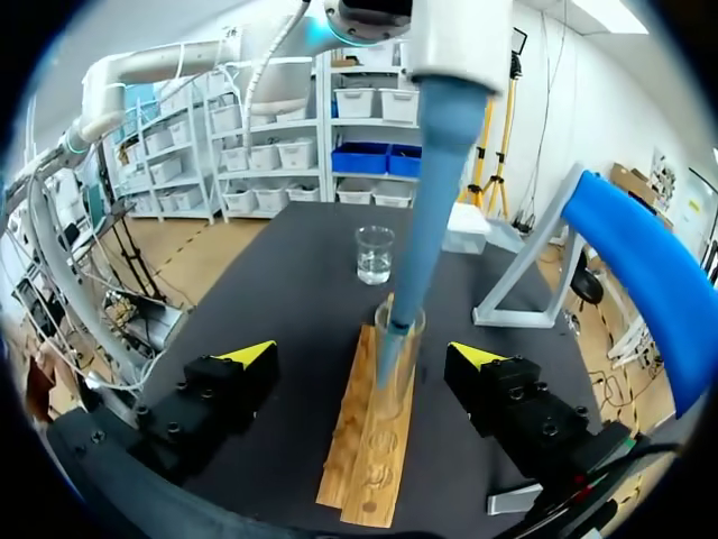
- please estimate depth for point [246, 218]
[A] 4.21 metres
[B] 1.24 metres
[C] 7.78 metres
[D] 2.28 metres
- D
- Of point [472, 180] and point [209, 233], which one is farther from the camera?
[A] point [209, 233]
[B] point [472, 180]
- A
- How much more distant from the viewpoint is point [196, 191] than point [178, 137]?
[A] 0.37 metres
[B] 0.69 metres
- B
